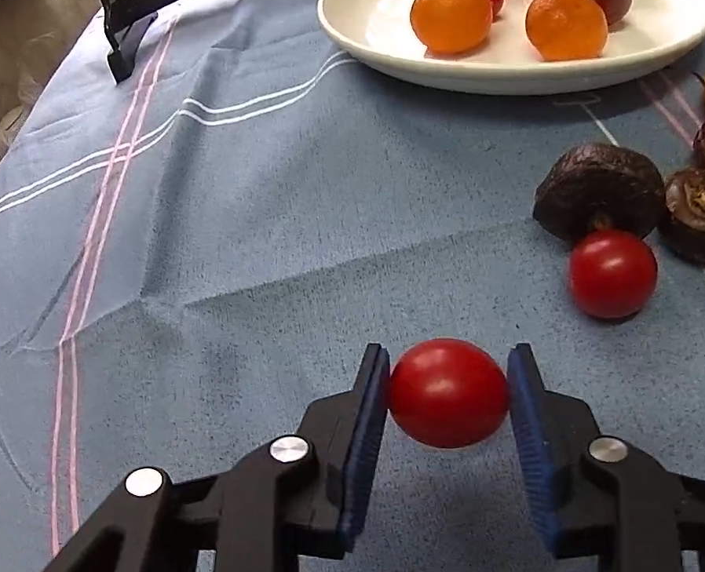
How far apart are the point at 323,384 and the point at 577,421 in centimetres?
9.7

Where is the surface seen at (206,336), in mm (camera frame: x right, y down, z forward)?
(-58, 20, 185)

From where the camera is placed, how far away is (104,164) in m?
0.289

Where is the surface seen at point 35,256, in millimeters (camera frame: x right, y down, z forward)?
(-203, -12, 257)

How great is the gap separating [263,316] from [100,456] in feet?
0.310

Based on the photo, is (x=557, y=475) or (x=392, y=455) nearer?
(x=557, y=475)

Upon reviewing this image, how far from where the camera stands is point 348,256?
191 mm

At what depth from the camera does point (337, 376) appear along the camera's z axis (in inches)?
6.53

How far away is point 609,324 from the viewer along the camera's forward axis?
146 millimetres

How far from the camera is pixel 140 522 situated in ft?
0.222

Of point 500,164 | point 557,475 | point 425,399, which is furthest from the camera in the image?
point 500,164

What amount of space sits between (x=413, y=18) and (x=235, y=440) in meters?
0.222

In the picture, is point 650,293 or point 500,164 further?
point 500,164

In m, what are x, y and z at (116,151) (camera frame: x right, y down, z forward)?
(-0.165, -0.086, 0.293)

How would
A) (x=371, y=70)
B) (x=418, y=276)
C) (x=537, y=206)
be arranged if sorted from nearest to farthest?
(x=537, y=206)
(x=418, y=276)
(x=371, y=70)

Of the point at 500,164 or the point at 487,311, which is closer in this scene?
the point at 487,311

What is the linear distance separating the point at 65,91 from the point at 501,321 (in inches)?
18.03

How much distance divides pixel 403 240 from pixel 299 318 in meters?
0.051

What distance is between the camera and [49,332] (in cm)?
22.1

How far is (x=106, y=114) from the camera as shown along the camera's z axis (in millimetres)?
333

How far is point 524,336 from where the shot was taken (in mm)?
153

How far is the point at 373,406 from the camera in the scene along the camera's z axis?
102mm

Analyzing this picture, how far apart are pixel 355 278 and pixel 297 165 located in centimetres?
7.5
